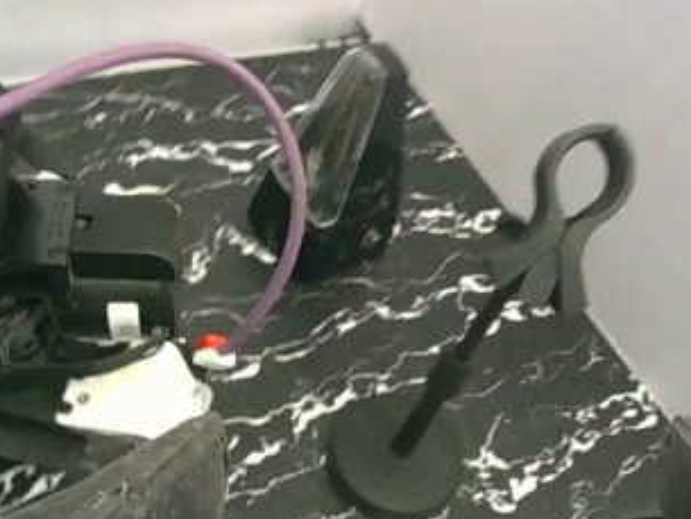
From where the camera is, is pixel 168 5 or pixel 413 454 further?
pixel 168 5

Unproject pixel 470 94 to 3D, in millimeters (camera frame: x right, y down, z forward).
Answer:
(132, -172, 932)

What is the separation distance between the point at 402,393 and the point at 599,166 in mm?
281

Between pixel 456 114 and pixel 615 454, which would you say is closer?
pixel 615 454

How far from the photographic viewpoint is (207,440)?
141mm

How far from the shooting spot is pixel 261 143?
87.7 centimetres

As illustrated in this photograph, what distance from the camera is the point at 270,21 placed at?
1.01 m

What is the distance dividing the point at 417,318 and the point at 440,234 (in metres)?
0.11

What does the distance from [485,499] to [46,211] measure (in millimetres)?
425

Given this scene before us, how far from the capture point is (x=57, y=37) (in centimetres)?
89.1

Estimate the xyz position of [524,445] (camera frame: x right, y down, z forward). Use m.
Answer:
(0.151, 0.156, 0.729)

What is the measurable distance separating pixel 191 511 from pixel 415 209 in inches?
29.73

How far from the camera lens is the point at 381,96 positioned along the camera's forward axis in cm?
67.3

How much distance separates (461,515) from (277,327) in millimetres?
214

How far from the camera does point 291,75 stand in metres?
0.95

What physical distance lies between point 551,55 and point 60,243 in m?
0.56

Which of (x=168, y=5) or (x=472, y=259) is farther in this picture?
(x=168, y=5)

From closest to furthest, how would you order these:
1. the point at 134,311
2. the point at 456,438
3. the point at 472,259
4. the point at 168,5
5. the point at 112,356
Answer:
1. the point at 134,311
2. the point at 112,356
3. the point at 456,438
4. the point at 472,259
5. the point at 168,5

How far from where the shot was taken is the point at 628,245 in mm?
795

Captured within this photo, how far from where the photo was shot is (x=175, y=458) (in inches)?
4.91

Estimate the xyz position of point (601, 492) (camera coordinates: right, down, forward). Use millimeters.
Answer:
(214, 195, 716)

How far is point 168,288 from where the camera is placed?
41.5cm

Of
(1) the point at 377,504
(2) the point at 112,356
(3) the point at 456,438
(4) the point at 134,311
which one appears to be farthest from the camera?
(3) the point at 456,438
